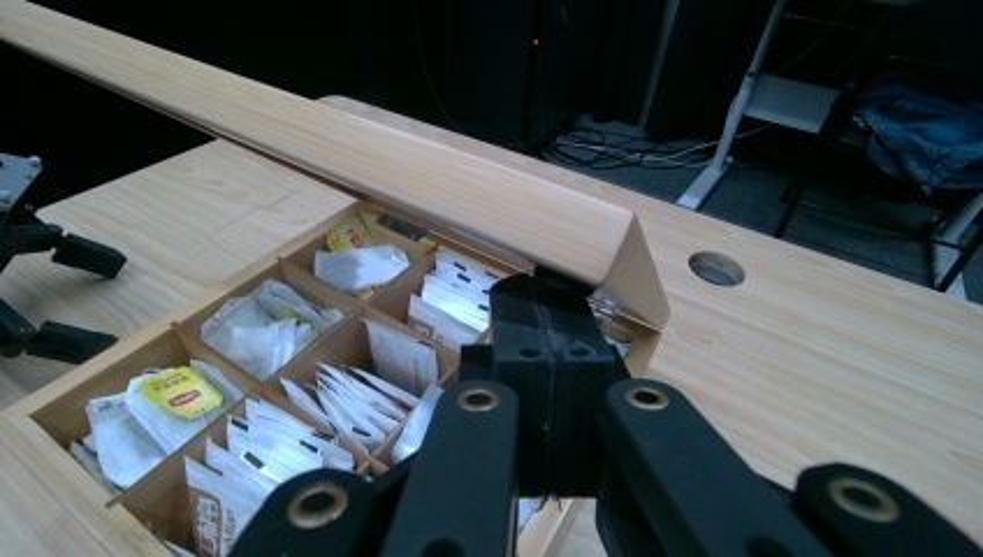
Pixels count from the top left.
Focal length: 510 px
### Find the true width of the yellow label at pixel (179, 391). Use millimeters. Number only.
22

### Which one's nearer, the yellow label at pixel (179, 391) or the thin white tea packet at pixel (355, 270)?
yellow label

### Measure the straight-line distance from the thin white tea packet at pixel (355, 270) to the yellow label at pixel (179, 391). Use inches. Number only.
4.7

